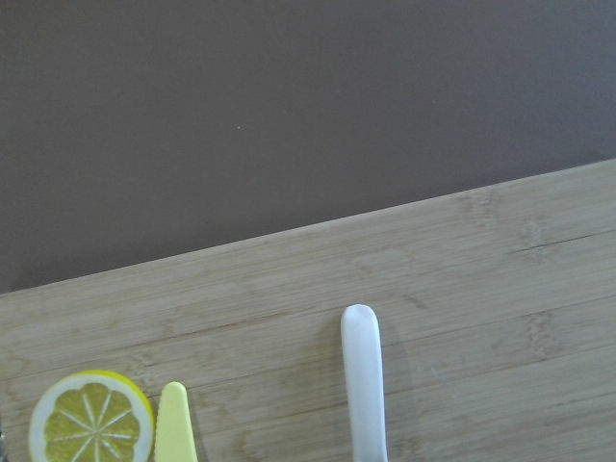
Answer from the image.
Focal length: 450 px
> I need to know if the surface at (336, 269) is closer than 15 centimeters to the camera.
No
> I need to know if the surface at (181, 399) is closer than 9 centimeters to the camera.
No
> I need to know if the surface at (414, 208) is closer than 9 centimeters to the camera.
No
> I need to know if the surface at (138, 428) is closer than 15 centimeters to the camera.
No
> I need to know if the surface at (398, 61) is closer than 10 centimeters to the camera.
No
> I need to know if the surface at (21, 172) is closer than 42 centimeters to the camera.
Yes
